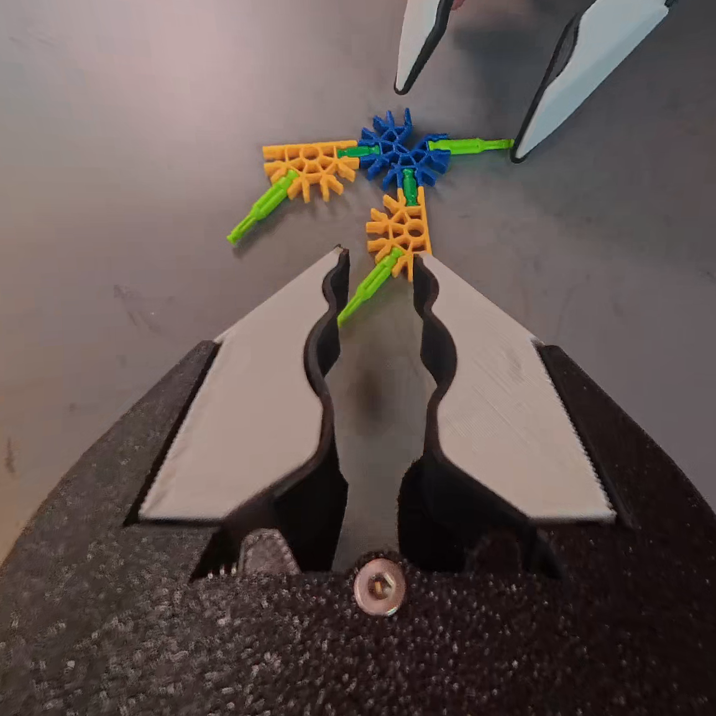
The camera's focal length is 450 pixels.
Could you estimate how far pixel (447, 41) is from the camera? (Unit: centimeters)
18.7 cm
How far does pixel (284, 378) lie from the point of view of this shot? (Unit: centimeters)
8.9 cm
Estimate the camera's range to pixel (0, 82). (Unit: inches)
7.1 in
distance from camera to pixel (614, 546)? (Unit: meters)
0.061 m
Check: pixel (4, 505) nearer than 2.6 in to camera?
No
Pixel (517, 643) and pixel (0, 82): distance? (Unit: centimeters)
25.3 cm
